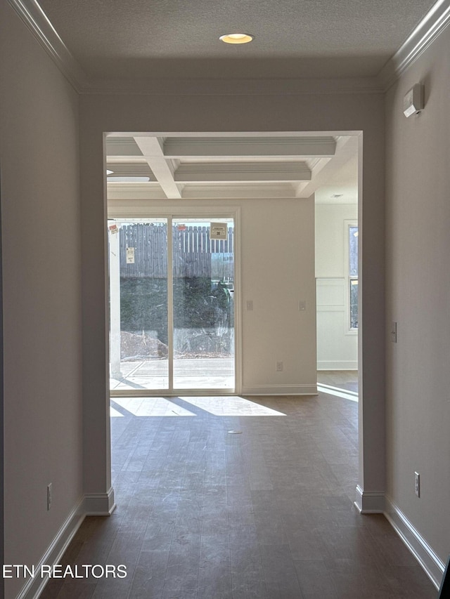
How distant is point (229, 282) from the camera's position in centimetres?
770

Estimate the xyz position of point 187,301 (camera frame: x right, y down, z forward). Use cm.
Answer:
(-48, 3, 764)

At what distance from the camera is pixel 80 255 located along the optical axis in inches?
145

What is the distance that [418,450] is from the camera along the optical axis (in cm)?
310

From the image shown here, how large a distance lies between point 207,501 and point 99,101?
8.64ft

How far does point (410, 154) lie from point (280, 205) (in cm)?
448

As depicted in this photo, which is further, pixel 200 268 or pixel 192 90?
pixel 200 268

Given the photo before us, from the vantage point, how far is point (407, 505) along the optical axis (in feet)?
10.8

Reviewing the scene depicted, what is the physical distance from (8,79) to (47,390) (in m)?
1.43

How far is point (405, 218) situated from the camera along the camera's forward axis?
3285 millimetres

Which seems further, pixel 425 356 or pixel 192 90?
pixel 192 90

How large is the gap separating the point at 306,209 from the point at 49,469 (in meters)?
5.44

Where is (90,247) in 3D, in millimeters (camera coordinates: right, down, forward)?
(-833, -322, 3703)

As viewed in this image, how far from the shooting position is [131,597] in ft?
8.87

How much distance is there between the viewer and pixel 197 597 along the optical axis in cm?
270

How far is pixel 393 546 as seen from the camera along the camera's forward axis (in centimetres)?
322

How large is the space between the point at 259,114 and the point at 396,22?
1.05 meters

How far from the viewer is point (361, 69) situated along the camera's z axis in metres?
3.51

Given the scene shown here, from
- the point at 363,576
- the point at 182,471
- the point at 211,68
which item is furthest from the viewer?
the point at 182,471

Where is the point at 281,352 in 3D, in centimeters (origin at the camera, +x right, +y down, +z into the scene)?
(73, 69, 769)

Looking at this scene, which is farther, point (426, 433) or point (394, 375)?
point (394, 375)

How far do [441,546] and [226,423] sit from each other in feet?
11.6

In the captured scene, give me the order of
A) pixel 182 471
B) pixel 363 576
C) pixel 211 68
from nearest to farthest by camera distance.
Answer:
pixel 363 576 < pixel 211 68 < pixel 182 471
